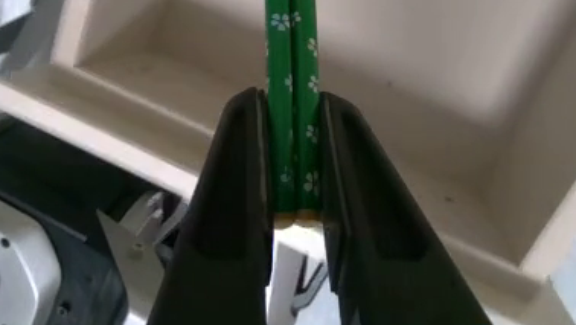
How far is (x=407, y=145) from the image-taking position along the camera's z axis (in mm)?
459

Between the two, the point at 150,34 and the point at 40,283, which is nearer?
the point at 40,283

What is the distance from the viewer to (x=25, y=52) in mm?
631

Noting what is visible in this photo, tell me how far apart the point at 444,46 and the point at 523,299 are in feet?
0.683

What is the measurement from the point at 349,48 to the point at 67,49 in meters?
0.232

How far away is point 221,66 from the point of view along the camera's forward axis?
456mm

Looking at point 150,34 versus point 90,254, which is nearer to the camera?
point 90,254

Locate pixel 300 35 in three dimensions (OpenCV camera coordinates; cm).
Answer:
(0.4, -3.5, 13.4)

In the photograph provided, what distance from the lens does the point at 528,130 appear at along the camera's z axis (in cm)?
39.5

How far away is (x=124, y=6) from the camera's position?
0.364m

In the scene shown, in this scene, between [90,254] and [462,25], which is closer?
[90,254]

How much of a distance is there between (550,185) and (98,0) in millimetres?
319

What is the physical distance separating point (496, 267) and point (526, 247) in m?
0.024

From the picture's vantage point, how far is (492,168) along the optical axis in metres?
0.436

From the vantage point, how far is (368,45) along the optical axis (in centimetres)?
43.1

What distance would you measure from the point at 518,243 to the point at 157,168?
0.235m

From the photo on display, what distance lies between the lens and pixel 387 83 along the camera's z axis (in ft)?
1.443

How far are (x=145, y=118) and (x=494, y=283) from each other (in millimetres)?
244

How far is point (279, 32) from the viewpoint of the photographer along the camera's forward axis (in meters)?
0.132

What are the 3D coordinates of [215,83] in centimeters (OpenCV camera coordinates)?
(-6.5, -7.1, 43.9)

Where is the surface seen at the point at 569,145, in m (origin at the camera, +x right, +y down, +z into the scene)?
(0.176, -0.011, 0.325)
